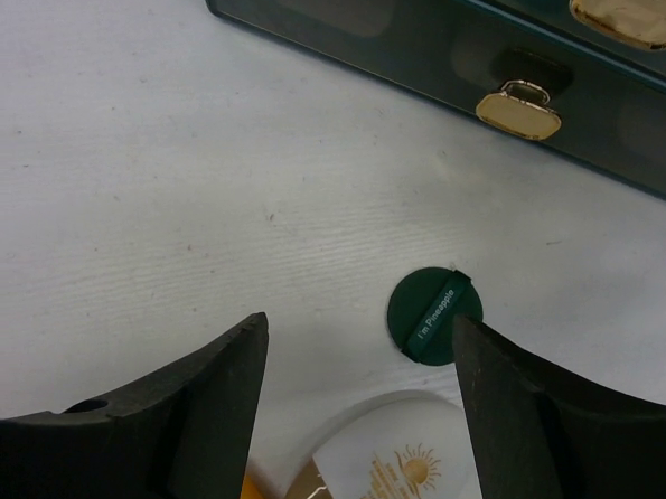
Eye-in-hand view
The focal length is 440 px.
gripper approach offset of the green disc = 5.8 centimetres
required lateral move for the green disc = Right
